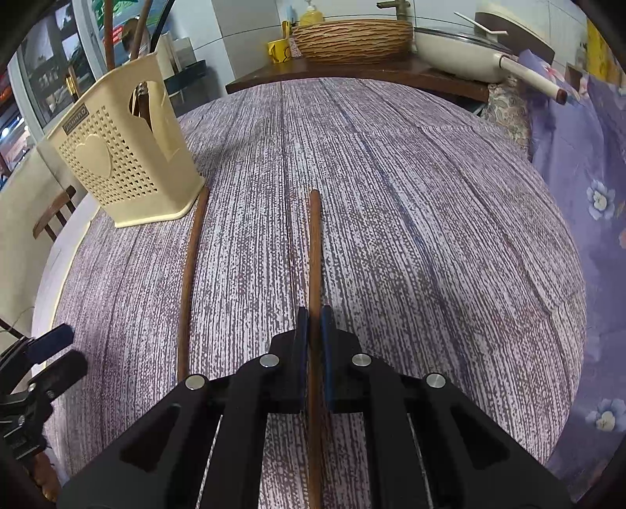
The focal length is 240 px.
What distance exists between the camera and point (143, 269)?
174 millimetres

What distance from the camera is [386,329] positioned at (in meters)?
0.119

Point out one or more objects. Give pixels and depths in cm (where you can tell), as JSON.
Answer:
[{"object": "cream pan", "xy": [457, 54]}, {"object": "wicker basket", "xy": [352, 39]}, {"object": "wooden chair", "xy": [51, 211]}, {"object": "brown chopstick", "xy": [313, 250], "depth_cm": 15.6}, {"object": "purple striped cloth", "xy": [411, 234], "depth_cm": 15.2}, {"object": "dark sideboard", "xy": [352, 74], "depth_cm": 47.9}]

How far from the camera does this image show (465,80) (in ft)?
1.271

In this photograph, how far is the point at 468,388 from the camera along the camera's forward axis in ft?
0.294

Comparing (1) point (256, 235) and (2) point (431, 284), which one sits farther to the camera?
(1) point (256, 235)

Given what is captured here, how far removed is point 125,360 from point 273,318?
0.412 feet

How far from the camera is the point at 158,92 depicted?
14.0 cm

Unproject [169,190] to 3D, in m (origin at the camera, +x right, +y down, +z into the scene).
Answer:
(-0.131, -0.056, 0.185)

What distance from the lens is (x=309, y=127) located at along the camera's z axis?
26.7 centimetres

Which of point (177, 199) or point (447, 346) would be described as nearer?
point (447, 346)

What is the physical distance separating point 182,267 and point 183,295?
27mm

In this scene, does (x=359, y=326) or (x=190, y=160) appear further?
(x=190, y=160)

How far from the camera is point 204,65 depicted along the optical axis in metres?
0.578

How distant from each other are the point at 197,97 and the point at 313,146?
768 millimetres

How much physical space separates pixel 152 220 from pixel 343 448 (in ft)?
0.831

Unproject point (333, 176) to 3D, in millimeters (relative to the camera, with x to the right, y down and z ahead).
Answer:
(17, -66, 202)

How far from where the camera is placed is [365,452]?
0.082 meters
